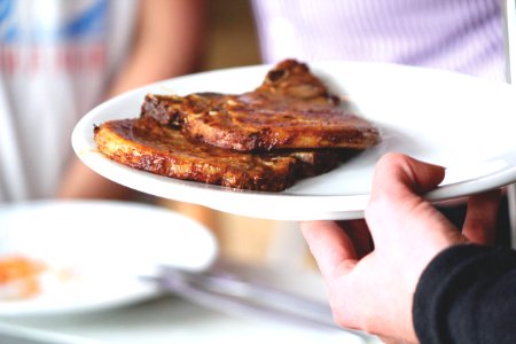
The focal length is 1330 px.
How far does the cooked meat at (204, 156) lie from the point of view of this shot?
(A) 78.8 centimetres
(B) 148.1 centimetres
A
